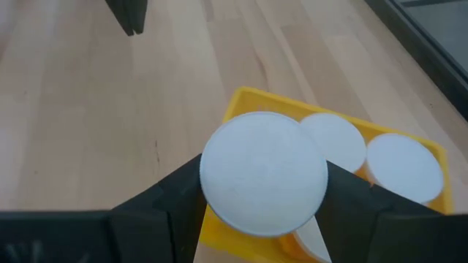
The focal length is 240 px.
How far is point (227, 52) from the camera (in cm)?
28.3
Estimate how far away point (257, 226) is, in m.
0.08
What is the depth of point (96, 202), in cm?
18.9
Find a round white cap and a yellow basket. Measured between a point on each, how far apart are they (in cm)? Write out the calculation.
Round white cap: at (337, 136), depth ~ 15.1 cm
Yellow basket: at (259, 249), depth ~ 13.0 cm
Gap across the image ~ 8.1 cm
Depth gap = 15.1 - 13.0 = 2.1 cm
Total distance = sqrt(gap across the image**2 + depth gap**2) = sqrt(8.1**2 + 2.1**2) = 8.4 cm
